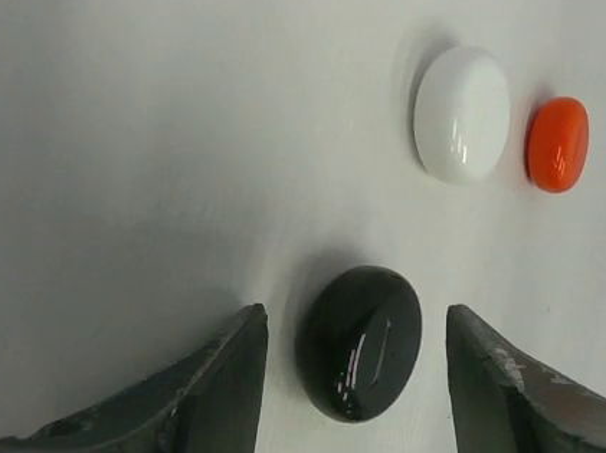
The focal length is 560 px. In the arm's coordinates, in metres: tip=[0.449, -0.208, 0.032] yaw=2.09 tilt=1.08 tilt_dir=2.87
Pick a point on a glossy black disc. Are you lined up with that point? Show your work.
Glossy black disc: pixel (359, 350)
Going straight down, the gripper lands at: (322, 309)
Offset right in the image: about 0.006 m
Offset up in the image: about -0.013 m
Image right, in the arm's axes = (cos(yaw), sin(yaw)) = (cos(2.09), sin(2.09)) = (-0.496, 0.868)
Image up, in the arm's axes = (-sin(yaw), cos(yaw)) = (-0.868, -0.496)
Move = offset right * image right + offset up * image up = 0.006 * (-0.496, 0.868) + (-0.013) * (-0.868, -0.496) = (0.008, 0.012) m
New position = tip + move = (0.449, -0.208) + (0.008, 0.012) = (0.457, -0.196) m
Distance to move = sqrt(0.008^2 + 0.012^2) = 0.014 m
Lined up (within 0.02 m)? 0.014 < 0.02, so yes
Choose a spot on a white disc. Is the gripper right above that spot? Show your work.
White disc: pixel (461, 114)
Going straight down, the gripper lands at: (322, 309)
Offset right in the image: about 0.063 m
Offset up in the image: about 0.053 m
Image right, in the arm's axes = (cos(yaw), sin(yaw)) = (cos(2.09), sin(2.09)) = (-0.496, 0.868)
Image up, in the arm's axes = (-sin(yaw), cos(yaw)) = (-0.868, -0.496)
Move = offset right * image right + offset up * image up = 0.063 * (-0.496, 0.868) + 0.053 * (-0.868, -0.496) = (-0.077, 0.028) m
New position = tip + move = (0.449, -0.208) + (-0.077, 0.028) = (0.372, -0.180) m
Distance to move = sqrt((-0.077)^2 + 0.028^2) = 0.082 m
Lined up (within 0.02 m)? 0.082 >= 0.02, so no
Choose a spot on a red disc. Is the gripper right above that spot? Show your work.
Red disc: pixel (557, 144)
Going straight down, the gripper lands at: (322, 309)
Offset right in the image: about 0.166 m
Offset up in the image: about 0.040 m
Image right, in the arm's axes = (cos(yaw), sin(yaw)) = (cos(2.09), sin(2.09)) = (-0.496, 0.868)
Image up, in the arm's axes = (-sin(yaw), cos(yaw)) = (-0.868, -0.496)
Move = offset right * image right + offset up * image up = 0.166 * (-0.496, 0.868) + 0.040 * (-0.868, -0.496) = (-0.117, 0.124) m
New position = tip + move = (0.449, -0.208) + (-0.117, 0.124) = (0.332, -0.084) m
Distance to move = sqrt((-0.117)^2 + 0.124^2) = 0.170 m
Lined up (within 0.02 m)? 0.170 >= 0.02, so no
